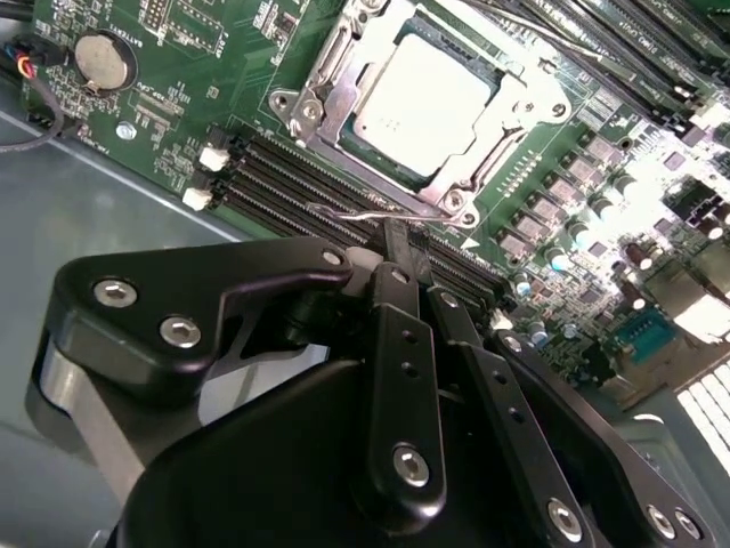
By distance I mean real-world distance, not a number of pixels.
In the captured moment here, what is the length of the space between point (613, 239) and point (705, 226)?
3.4 centimetres

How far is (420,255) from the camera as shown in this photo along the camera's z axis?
0.475ft

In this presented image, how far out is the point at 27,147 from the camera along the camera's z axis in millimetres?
168

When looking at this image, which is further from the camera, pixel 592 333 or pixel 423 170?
pixel 592 333

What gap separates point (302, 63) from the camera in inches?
6.79

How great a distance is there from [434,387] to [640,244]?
6.58 inches

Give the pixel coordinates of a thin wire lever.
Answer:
(354,215)

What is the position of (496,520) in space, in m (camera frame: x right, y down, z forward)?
(0.021, 0.039, 0.069)

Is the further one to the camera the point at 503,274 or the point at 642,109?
the point at 503,274

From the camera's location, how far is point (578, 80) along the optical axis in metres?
0.17

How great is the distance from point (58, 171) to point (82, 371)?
14.7 cm

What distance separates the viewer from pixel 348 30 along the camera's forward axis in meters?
0.16

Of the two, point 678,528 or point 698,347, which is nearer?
point 678,528

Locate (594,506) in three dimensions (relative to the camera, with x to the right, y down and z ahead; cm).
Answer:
(4.4, 4.5, 8.6)

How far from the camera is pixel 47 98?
0.561 feet

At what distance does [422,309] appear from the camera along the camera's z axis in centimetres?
12.3

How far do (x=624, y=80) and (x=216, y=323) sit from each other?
17.0 cm

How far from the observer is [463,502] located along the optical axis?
70 millimetres
